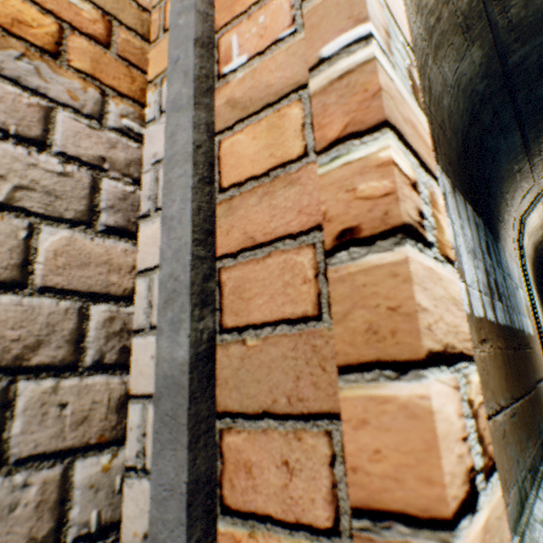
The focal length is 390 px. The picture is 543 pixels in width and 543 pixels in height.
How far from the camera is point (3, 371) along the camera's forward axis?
46 centimetres

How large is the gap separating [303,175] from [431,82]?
85.9 inches

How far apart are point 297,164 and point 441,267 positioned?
0.68ft

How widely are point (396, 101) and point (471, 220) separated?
250 cm

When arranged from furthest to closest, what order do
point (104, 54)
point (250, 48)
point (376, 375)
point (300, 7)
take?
point (104, 54)
point (250, 48)
point (300, 7)
point (376, 375)

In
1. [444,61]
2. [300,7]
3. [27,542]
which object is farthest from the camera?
[444,61]

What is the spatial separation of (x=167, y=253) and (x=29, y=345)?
19cm

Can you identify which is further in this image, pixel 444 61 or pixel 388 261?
pixel 444 61

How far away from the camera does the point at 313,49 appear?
444 mm

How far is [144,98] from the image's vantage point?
2.25 ft

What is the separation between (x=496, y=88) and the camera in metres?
2.85

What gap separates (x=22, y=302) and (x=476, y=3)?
2811 millimetres

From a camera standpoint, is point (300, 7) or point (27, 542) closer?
point (27, 542)

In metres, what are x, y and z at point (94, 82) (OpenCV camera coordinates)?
(-0.28, -0.30, 0.61)

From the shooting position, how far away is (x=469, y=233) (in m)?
2.39

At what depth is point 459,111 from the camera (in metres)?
2.61

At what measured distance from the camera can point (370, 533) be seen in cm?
32

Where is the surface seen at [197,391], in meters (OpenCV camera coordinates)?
(-0.08, 0.14, 0.47)

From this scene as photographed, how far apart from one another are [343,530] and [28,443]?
1.16ft

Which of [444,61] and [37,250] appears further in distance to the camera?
[444,61]

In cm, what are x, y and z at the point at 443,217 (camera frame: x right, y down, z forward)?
(22, -7, 48)

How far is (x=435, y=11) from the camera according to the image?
6.57ft

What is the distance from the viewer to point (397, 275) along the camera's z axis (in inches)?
13.3
